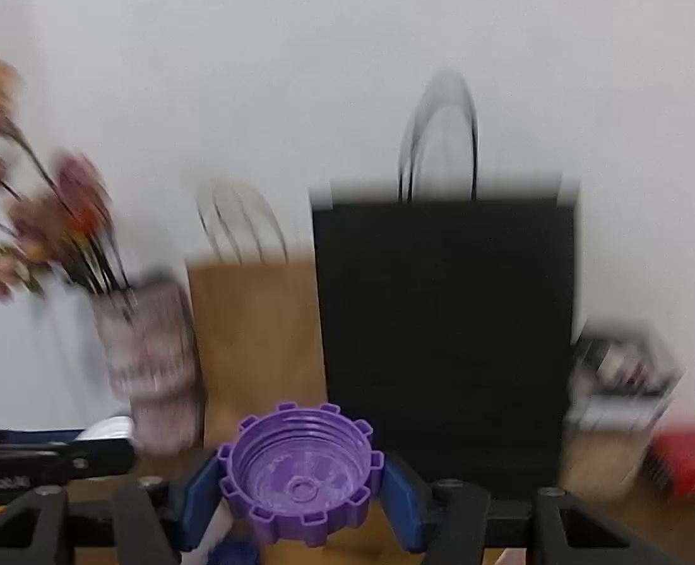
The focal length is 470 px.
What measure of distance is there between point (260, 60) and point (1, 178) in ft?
1.265

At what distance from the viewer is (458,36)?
0.445m

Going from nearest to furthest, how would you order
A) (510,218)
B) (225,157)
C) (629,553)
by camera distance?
(629,553) < (510,218) < (225,157)

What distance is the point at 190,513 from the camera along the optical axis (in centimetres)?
9.2

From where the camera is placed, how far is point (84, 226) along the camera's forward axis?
388 mm

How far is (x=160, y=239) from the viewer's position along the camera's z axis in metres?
0.634

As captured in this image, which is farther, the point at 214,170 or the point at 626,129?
the point at 214,170

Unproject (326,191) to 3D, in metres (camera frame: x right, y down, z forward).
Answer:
(-0.024, -0.107, 0.543)

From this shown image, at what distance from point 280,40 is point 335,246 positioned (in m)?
0.267

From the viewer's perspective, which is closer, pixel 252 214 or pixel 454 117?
pixel 454 117

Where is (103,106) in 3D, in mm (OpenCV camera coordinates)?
(-352, -277, 599)

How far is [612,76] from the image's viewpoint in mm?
406

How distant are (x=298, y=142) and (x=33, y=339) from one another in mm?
710

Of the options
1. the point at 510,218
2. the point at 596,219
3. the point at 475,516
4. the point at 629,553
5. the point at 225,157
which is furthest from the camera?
the point at 225,157

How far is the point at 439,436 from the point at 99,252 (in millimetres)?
466

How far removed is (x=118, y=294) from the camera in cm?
53.4

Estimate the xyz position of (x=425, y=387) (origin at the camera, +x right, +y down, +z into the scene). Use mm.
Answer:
(78, 102, 455)

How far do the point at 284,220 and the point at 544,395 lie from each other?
1.171ft

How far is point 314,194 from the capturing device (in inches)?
21.55

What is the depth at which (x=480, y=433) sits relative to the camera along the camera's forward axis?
0.447 m

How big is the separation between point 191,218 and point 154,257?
0.094 m

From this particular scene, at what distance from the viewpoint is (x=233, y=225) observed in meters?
0.592

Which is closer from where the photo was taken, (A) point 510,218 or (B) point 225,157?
(A) point 510,218
